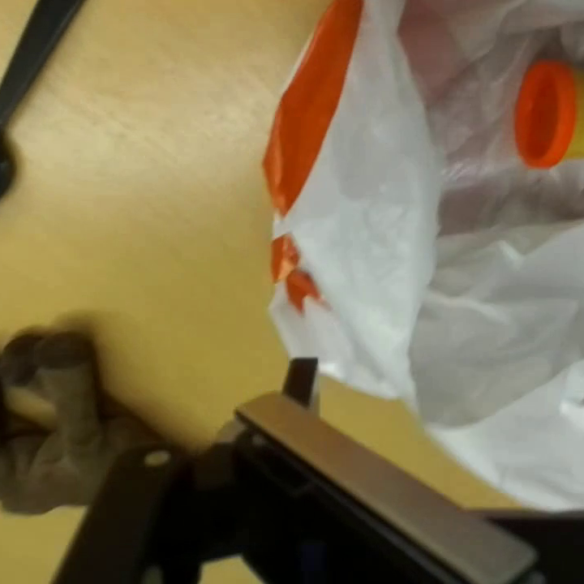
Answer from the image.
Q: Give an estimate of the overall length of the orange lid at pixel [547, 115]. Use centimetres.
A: 5 centimetres
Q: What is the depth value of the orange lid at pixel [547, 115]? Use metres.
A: 0.30 metres
